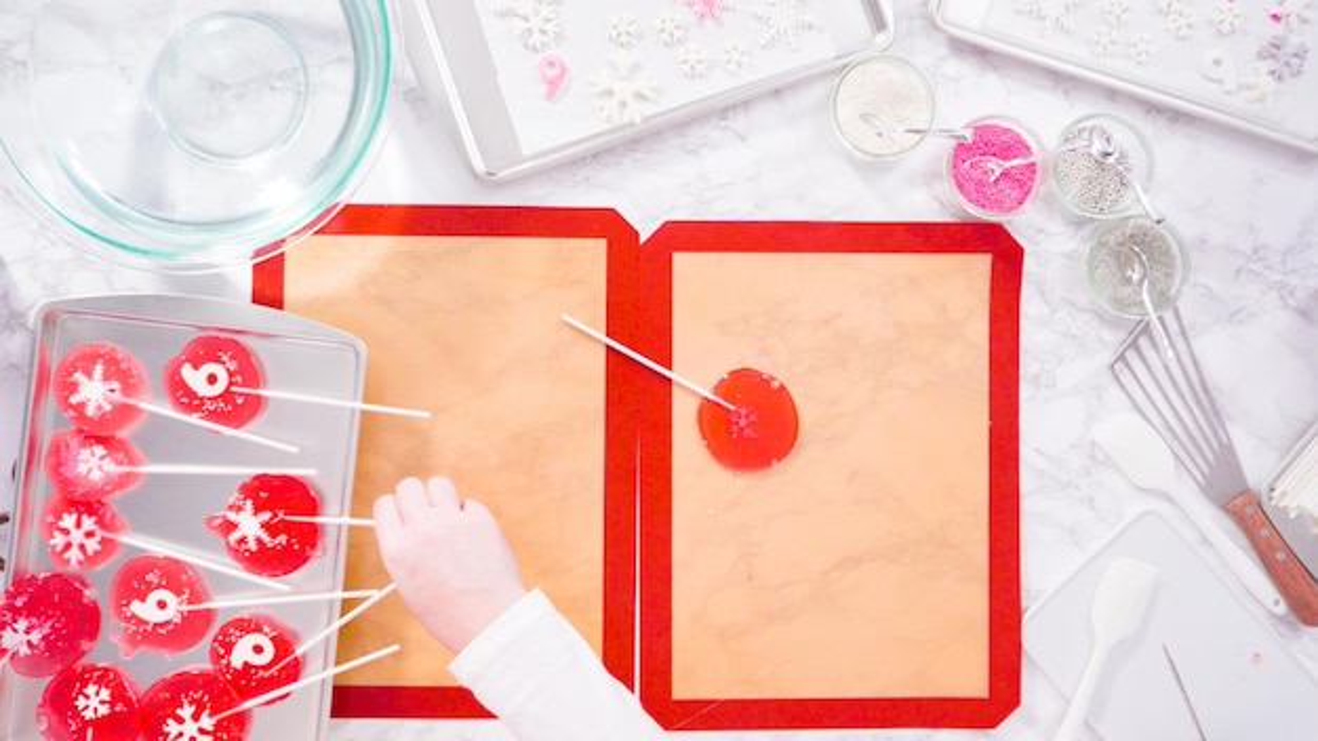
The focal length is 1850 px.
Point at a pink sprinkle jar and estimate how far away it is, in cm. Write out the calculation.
Position in the image: (996, 169)
Endpoints: (973, 215), (1017, 123)
Apparent span = sqrt((1017 - 973)^2 + (215 - 123)^2) = 102 px
Real span: about 6.2 cm
Distance from the camera = focal length * real span / apparent span = 1850 * 6.2 / 102 = 112.5 cm
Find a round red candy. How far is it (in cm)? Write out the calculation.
Position in the image: (270, 525)
Endpoints: (228, 550), (316, 497)
Apparent span = sqrt((316 - 228)^2 + (550 - 497)^2) = 103 px
Real span: about 5.6 cm
Distance from the camera = focal length * real span / apparent span = 1850 * 5.6 / 103 = 100.6 cm
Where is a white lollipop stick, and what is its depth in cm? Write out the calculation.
Position in the image: (211, 470)
Endpoints: (106, 468), (314, 470)
Apparent span = sqrt((314 - 106)^2 + (470 - 468)^2) = 208 px
Real span: about 11.3 cm
Distance from the camera = focal length * real span / apparent span = 1850 * 11.3 / 208 = 100.5 cm
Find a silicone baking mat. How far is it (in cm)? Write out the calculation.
Position in the image: (483, 409)
Endpoints: (462, 211), (483, 712)
Apparent span = sqrt((483 - 462)^2 + (712 - 211)^2) = 501 px
Real span: about 30.2 cm
Distance from the camera = focal length * real span / apparent span = 1850 * 30.2 / 501 = 111.5 cm
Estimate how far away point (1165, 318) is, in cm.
114.0
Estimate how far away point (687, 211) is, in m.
1.117
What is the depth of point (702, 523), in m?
1.118
